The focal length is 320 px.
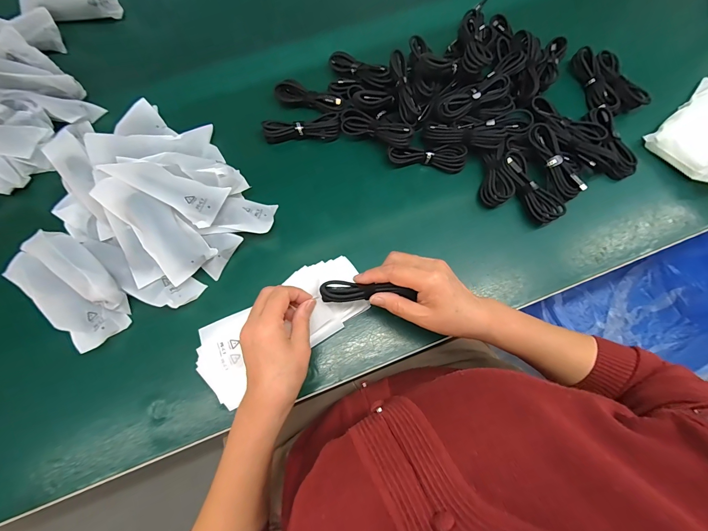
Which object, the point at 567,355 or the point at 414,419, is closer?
the point at 414,419

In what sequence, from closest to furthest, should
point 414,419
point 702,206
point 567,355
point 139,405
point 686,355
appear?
point 414,419 < point 567,355 < point 139,405 < point 702,206 < point 686,355

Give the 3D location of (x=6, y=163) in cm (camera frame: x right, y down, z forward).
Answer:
(-46.3, -13.6, 42.9)

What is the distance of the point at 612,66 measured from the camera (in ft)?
1.632

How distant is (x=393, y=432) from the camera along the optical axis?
0.782ft

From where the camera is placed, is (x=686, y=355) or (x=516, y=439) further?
(x=686, y=355)

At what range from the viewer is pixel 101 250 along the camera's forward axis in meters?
0.408

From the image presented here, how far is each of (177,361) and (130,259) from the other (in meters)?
0.137

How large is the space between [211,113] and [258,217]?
19.4cm

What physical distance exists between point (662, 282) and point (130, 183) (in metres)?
1.635

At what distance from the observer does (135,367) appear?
1.277 feet

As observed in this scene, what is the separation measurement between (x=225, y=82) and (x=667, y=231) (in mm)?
680

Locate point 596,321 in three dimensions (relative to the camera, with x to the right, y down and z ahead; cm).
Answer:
(87.7, 20.2, 116.4)

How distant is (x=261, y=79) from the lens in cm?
51.0

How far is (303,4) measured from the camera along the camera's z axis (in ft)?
1.896

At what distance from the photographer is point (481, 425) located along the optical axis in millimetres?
224

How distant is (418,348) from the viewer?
1.290ft

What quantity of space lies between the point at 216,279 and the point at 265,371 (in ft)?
0.568

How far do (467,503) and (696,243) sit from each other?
1.395m

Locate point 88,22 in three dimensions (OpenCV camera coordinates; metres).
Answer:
(-0.441, -0.405, 0.537)

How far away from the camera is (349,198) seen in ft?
1.504

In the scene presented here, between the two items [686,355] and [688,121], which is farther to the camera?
[686,355]

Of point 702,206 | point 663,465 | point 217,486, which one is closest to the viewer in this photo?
point 663,465
